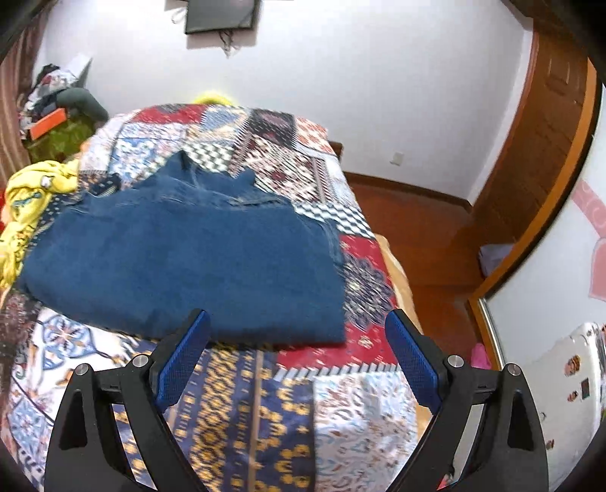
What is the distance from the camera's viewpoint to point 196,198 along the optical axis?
1.043ft

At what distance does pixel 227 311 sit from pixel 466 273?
1.451 metres

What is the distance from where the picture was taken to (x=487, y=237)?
1422 mm

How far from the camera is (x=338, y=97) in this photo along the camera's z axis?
1165mm

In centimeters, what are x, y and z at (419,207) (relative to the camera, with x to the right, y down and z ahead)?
(93.2, -32.1, 154.8)

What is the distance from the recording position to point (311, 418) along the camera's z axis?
16.7cm

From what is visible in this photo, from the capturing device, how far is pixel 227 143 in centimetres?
47.4

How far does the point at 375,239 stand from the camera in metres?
0.380

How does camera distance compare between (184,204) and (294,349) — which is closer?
(294,349)

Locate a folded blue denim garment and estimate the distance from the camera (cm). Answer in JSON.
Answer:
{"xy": [182, 265], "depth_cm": 24.5}

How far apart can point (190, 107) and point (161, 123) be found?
4.90 inches

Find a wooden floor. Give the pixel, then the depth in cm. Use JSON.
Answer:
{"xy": [428, 235], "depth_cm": 133.1}

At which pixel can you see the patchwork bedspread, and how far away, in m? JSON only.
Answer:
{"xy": [265, 409], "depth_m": 0.170}

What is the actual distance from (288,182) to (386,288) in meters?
0.308

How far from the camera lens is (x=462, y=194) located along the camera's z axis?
1.665 metres

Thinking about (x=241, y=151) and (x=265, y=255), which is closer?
(x=265, y=255)

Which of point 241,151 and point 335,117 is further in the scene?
point 335,117

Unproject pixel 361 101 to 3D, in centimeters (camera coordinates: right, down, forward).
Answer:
(41.0, -91.1, 117.9)

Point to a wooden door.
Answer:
(538, 144)

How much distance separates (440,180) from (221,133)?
5.847ft

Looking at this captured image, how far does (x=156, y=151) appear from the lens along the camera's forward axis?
19.81 inches
